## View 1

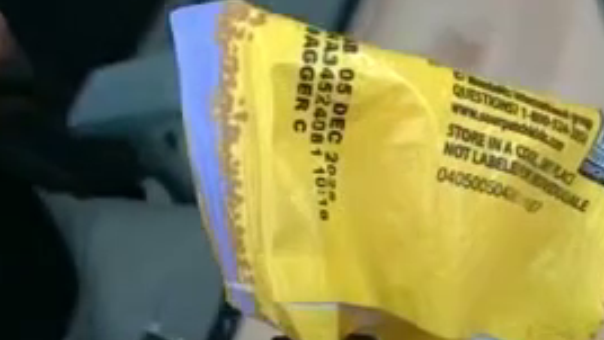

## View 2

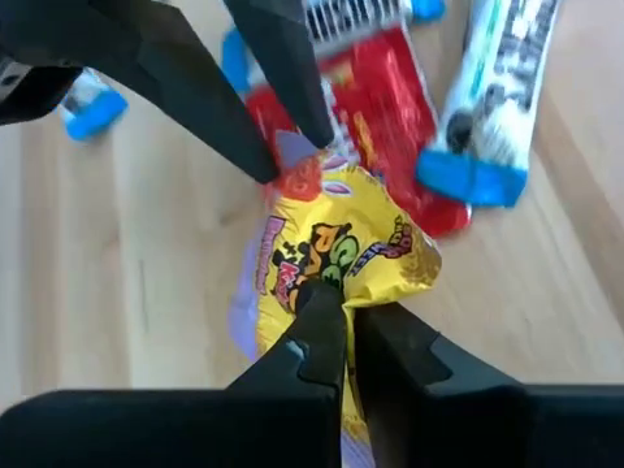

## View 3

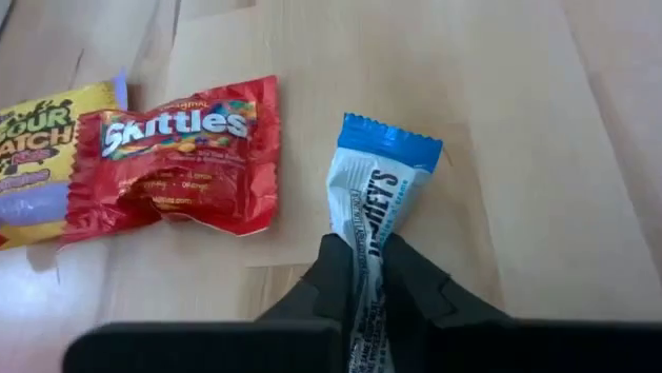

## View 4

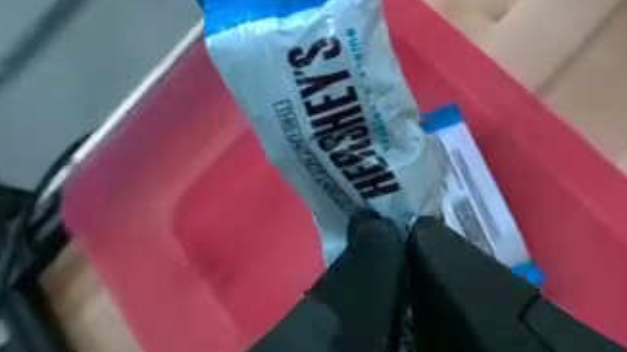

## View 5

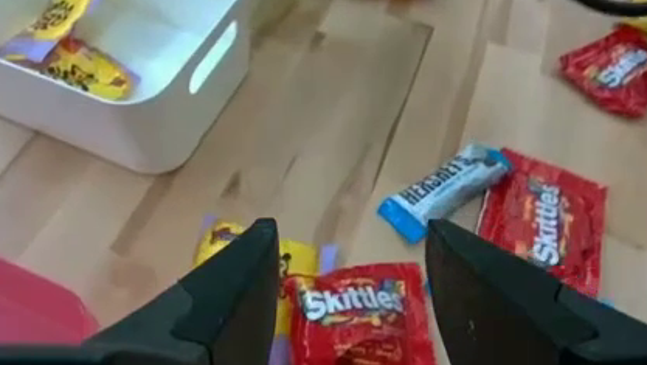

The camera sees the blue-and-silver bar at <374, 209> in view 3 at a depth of 0.097 metres.
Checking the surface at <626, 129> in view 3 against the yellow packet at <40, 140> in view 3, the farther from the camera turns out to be the yellow packet at <40, 140> in view 3.
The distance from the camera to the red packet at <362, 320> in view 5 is 0.259 metres.
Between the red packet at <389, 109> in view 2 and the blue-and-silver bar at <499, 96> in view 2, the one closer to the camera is the blue-and-silver bar.
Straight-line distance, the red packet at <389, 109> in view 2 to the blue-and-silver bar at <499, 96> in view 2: 0.038 metres.
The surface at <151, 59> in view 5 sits 0.365 metres from the camera.
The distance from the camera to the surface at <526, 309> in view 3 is 0.093 metres.
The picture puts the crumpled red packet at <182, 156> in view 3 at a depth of 0.116 metres.
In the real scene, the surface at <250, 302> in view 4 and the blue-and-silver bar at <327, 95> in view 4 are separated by 0.248 metres, point to point.
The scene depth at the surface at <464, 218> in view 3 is 0.105 metres.
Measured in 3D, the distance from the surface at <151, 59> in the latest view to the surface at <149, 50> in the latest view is 0.010 metres.
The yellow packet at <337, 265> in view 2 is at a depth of 0.111 metres.
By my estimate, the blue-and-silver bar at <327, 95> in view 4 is 0.094 metres from the camera.
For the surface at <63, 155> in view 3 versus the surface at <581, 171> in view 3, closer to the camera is the surface at <581, 171> in view 3.
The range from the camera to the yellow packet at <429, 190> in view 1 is 0.100 metres.
